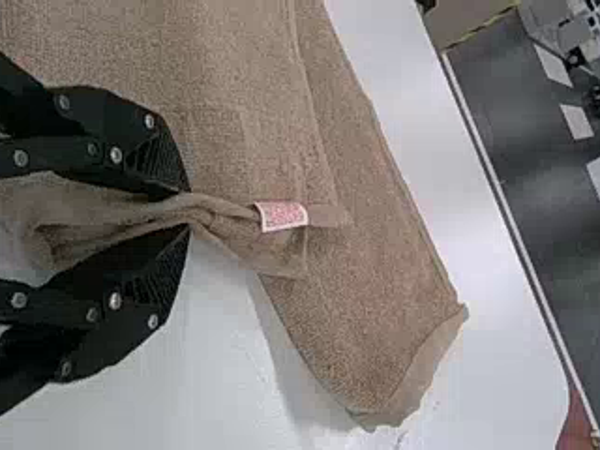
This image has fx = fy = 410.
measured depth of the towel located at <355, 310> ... 0.27 meters
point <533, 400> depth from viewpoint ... 0.40 meters
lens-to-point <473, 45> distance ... 3.59 meters
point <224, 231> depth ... 0.22 meters
